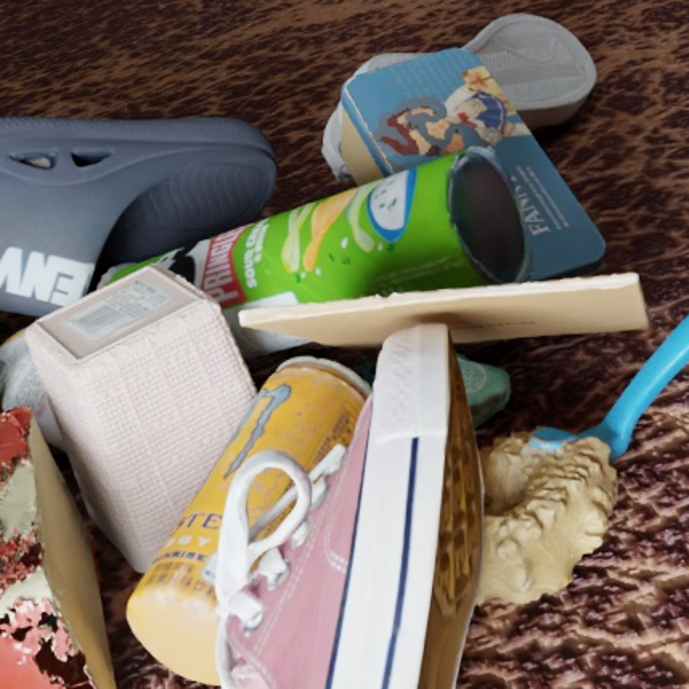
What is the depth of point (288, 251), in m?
0.711
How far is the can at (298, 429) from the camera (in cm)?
63.2
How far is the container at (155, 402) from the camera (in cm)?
70.8
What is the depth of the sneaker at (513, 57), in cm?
101.2
